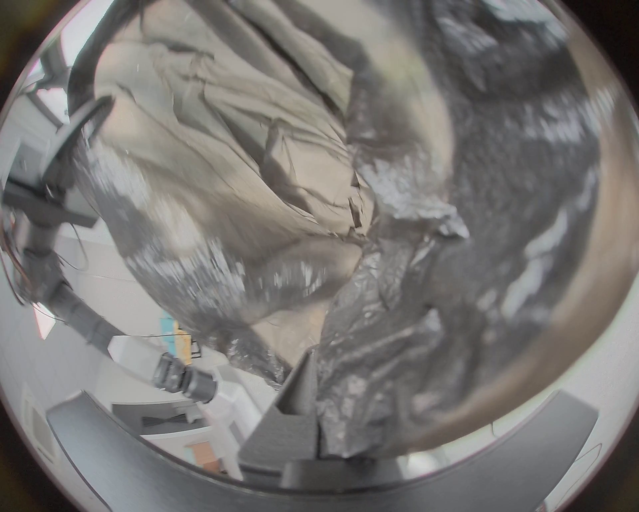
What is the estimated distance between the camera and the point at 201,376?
0.281 meters
